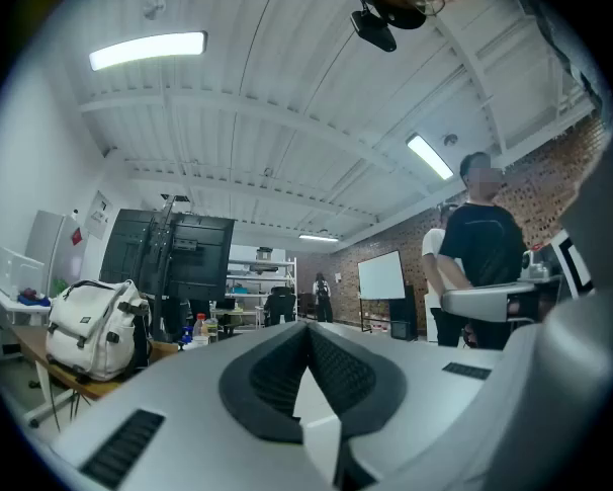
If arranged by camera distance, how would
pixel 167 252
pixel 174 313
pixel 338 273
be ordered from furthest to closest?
pixel 338 273 → pixel 174 313 → pixel 167 252

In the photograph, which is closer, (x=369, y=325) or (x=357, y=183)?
(x=357, y=183)

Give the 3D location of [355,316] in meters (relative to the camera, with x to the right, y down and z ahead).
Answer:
(1.468, 2.127, 4.224)

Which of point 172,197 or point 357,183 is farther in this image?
point 357,183

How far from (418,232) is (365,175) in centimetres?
170.6

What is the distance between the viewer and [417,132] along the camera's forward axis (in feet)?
5.097

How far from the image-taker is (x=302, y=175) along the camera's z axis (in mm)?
2518

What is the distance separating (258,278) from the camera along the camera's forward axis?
3893mm

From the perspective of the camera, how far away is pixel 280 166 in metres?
2.283

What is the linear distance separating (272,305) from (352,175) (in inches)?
109.06

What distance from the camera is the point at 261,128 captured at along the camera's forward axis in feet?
5.267

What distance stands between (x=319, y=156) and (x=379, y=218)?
265.4cm

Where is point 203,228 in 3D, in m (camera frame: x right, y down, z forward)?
(-0.885, -0.148, 1.168)

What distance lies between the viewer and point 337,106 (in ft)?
4.541

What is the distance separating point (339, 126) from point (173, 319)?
10.668 ft

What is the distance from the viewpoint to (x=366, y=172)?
2.433 m

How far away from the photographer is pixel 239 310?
8.711ft

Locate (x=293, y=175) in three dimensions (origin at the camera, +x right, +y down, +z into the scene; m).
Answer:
(-0.220, -1.217, 2.512)

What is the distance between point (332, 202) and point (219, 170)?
2.392 metres

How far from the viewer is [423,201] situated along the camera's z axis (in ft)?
9.093

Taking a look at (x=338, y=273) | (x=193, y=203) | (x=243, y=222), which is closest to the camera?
(x=193, y=203)

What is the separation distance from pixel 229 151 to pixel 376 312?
424.0 cm

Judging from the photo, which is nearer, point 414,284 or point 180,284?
point 180,284
